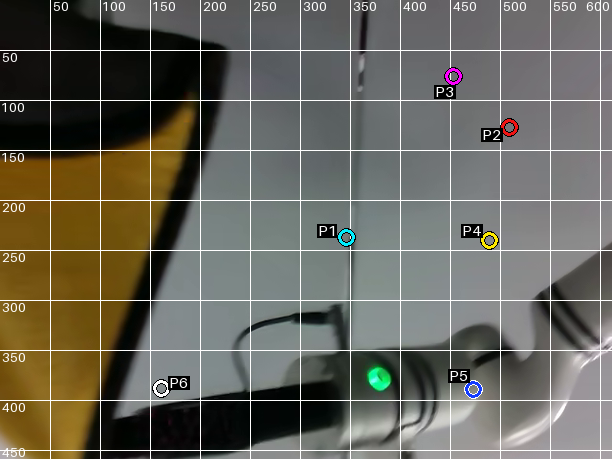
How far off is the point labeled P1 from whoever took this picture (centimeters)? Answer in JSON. {"result_cm": 70.5}
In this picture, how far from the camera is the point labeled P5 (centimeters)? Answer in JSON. {"result_cm": 43.8}
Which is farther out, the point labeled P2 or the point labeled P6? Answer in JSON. {"result": "point labeled P6"}
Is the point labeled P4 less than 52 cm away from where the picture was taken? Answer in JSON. {"result": false}
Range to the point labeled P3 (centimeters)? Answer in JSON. {"result_cm": 64.3}
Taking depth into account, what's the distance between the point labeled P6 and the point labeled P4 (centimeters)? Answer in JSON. {"result_cm": 46.3}
